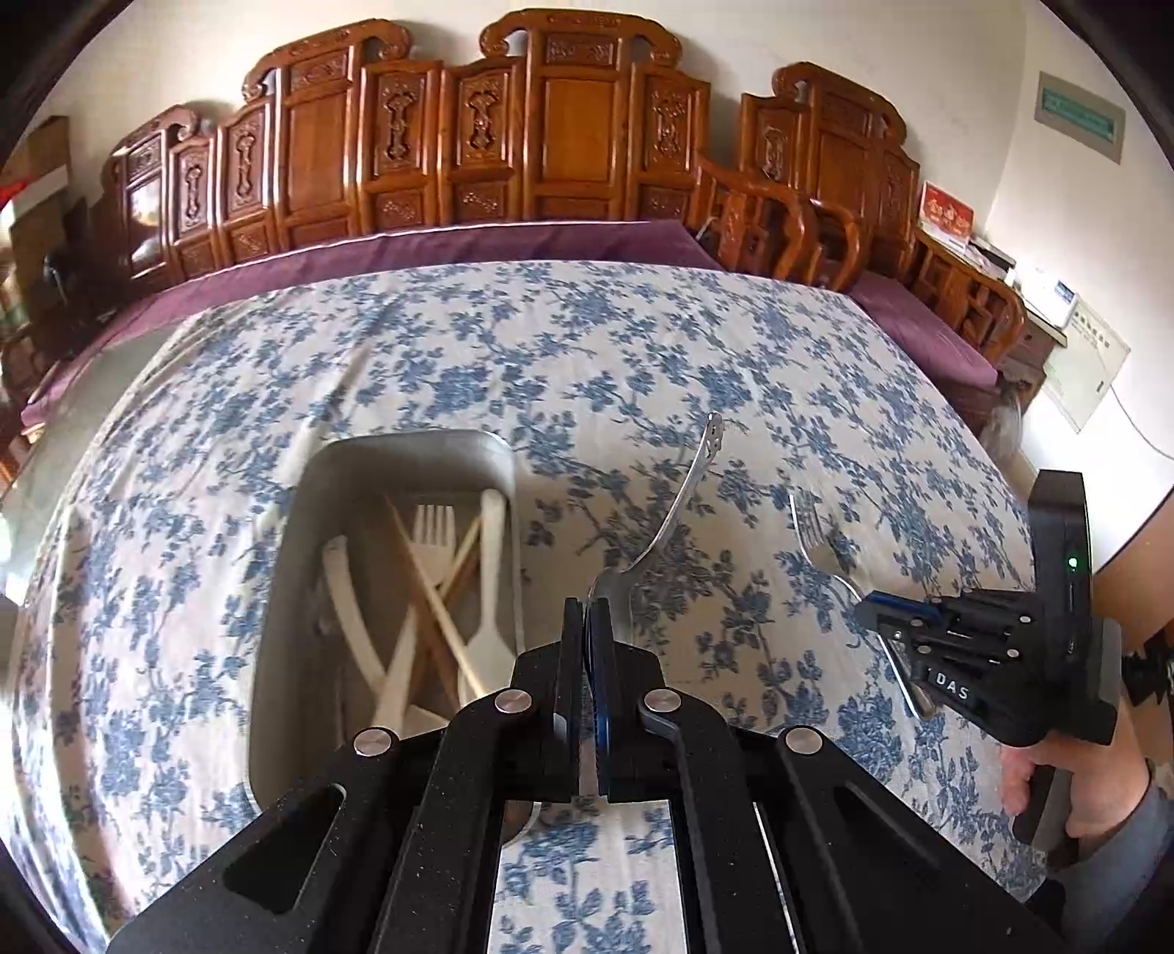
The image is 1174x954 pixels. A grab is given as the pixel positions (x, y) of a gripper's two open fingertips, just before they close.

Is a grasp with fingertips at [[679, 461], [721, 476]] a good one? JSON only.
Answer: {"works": true}

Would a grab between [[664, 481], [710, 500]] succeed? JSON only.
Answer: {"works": true}

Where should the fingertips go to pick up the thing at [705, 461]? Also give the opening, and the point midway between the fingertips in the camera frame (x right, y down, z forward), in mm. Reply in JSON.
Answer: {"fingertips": [[672, 466], [718, 485]], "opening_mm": 35, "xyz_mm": [76, -16, 306]}

